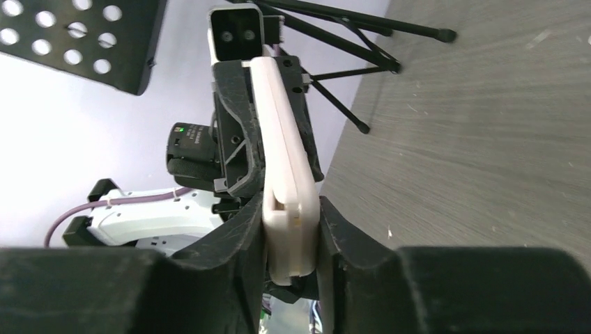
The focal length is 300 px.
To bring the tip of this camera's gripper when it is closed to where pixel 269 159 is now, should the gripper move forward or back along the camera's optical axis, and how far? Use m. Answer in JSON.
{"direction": "back", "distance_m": 0.025}

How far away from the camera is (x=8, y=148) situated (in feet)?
2.185

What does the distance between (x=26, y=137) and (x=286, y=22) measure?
0.637 meters

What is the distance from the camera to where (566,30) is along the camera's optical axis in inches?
11.25

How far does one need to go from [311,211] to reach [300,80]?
13.4 centimetres

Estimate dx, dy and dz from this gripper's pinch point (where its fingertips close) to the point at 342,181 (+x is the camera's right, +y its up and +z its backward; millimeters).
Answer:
(102, -12, -508)

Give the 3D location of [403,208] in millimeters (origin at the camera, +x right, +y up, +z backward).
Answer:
(154, -59, -438)

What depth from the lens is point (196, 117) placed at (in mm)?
724

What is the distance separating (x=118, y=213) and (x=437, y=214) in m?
0.400

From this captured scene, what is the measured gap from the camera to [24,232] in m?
0.713

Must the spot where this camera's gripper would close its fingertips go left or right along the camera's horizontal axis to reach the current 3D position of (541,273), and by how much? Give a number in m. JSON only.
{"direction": "right", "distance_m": 0.030}

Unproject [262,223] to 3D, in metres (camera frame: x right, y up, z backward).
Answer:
(-0.013, -0.021, -0.113)

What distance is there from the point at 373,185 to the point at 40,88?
2.396 ft

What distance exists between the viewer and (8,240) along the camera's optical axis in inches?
28.00

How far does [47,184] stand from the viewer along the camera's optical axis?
69.7cm

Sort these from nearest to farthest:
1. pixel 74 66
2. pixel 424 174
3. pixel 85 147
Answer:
pixel 424 174 → pixel 74 66 → pixel 85 147

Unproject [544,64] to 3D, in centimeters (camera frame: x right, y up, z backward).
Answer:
(24.6, 10.3, -29.6)

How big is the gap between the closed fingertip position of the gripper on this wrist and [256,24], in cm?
17.2

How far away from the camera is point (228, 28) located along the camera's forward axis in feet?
0.802

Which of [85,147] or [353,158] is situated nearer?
[353,158]

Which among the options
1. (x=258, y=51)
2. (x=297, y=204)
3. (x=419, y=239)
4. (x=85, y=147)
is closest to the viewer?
(x=297, y=204)

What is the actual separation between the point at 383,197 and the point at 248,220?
16.50 inches

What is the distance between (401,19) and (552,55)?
37.8cm

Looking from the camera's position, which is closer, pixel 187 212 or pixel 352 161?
pixel 187 212

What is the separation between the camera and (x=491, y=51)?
364 millimetres

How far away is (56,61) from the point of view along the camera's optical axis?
0.476 metres
